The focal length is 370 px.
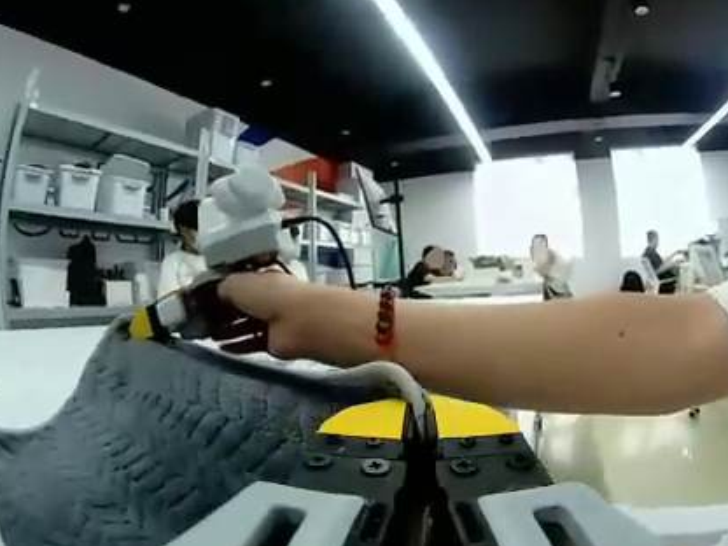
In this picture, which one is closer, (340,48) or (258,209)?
(258,209)

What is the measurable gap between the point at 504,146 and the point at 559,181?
1.081 m

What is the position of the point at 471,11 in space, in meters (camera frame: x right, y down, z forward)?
(0.768, -1.985, 2.219)

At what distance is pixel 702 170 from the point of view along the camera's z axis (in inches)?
154.81

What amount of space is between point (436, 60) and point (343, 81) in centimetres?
96.2

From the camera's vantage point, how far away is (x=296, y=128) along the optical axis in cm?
408.7

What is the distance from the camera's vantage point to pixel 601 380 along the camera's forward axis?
16.8 centimetres

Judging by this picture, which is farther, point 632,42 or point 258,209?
point 632,42

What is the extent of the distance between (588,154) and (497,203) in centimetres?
175.2

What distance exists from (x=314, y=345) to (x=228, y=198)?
0.129 m

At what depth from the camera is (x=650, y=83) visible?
275.7 centimetres

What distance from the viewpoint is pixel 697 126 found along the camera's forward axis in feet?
11.279

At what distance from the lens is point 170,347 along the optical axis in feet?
0.876

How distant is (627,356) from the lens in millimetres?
163

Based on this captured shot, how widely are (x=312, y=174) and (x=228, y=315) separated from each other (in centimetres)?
377.7

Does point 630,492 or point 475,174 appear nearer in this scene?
point 630,492

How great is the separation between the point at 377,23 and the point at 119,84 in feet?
7.277

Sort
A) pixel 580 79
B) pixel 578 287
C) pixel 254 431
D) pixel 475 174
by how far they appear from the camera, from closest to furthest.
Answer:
pixel 254 431 → pixel 580 79 → pixel 578 287 → pixel 475 174

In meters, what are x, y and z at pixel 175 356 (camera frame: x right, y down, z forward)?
(-0.140, 0.063, 0.244)

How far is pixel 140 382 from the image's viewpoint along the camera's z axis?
23.1 centimetres

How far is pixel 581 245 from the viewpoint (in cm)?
485.0

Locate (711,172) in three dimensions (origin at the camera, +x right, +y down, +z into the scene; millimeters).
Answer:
(5571, -1483, 3835)

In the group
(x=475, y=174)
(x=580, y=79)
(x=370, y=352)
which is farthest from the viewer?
(x=475, y=174)
